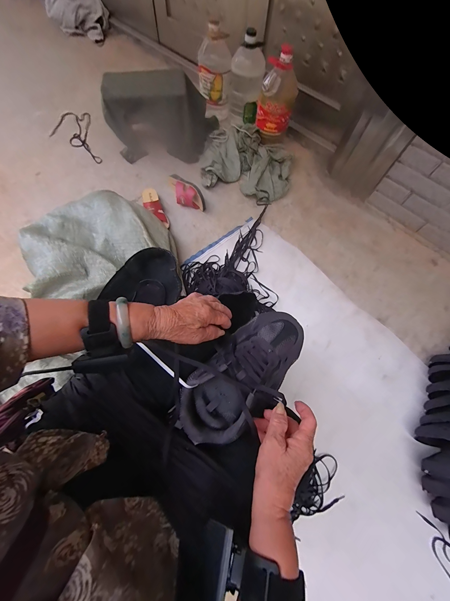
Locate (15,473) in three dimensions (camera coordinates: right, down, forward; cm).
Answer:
(-17.6, 14.5, 19.2)

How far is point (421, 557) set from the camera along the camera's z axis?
62.0cm

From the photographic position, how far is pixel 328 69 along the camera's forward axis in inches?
39.29

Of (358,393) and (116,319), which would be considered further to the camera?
(358,393)

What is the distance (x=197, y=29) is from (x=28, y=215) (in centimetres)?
144.4

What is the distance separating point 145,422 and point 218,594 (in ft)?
0.621

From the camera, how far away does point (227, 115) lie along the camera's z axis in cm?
124.3

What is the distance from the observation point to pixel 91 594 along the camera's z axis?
15.8 cm

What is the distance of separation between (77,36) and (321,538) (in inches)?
110.14

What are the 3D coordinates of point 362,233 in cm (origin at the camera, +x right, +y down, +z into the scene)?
(59.7, -29.1, 99.6)

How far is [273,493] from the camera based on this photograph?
9.73 inches

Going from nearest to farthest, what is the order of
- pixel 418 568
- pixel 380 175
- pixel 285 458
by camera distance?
pixel 285 458 → pixel 418 568 → pixel 380 175

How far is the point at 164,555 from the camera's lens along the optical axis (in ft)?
0.877

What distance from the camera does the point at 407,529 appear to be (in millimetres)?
641

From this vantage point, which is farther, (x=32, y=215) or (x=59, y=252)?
(x=32, y=215)

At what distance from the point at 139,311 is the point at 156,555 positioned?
0.912 feet

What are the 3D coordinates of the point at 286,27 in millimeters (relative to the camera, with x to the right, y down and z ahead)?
(275, -1220, 1025)

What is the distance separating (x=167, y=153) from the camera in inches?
46.75

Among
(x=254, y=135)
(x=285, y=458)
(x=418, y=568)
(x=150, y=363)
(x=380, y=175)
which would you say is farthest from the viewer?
(x=254, y=135)

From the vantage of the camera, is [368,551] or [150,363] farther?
[368,551]

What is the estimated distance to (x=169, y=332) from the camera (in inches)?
11.89

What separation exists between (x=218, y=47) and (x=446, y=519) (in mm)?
1822

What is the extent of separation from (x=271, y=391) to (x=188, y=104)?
4.027 feet
